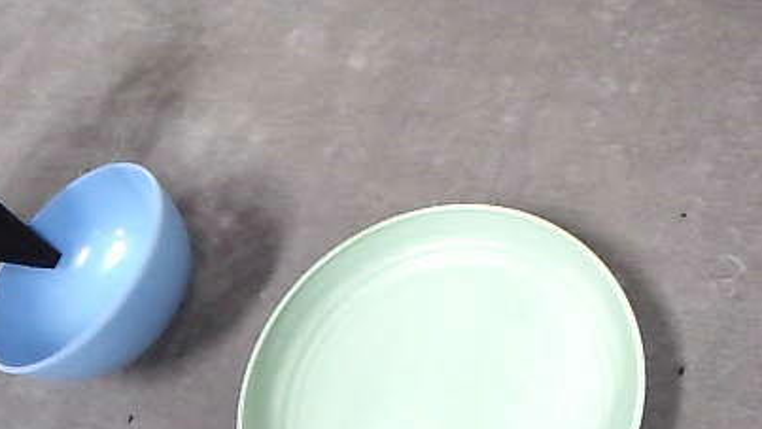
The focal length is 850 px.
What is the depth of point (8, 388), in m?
0.537
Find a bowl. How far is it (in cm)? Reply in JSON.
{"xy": [99, 280], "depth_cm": 52.6}
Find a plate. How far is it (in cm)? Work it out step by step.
Location: (443, 401)
Edges: (239, 406), (643, 406)
Size in pixels = 643 − 239 = 404 px
True size ≈ 19.2 cm
Distance = focal length × true size / size in pixels = 850 × 19.2 / 404 = 40.4 cm
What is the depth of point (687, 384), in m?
0.375
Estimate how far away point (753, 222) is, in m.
0.398
